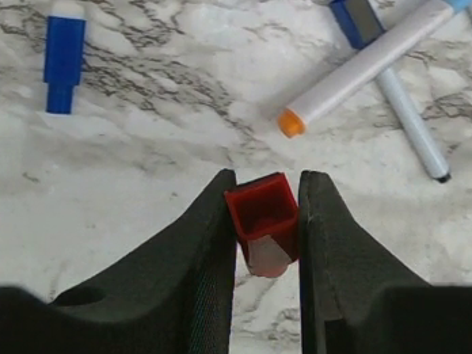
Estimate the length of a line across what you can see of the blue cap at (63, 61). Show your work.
Actual span: about 3.4 cm
Edge pixels: (60, 113), (66, 16)
Apparent span = sqrt((66 - 60)^2 + (113 - 16)^2) = 97 px
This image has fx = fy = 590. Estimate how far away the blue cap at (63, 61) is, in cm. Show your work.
Distance from the camera = focal length * actual span / apparent span = 590 * 3.4 / 97 = 20.7 cm
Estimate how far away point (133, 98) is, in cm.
22.9
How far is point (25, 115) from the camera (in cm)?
21.4
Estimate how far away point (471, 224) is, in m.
0.30
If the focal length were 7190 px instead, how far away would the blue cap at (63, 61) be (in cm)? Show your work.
Distance from the camera = focal length * actual span / apparent span = 7190 * 3.4 / 97 = 252.0 cm
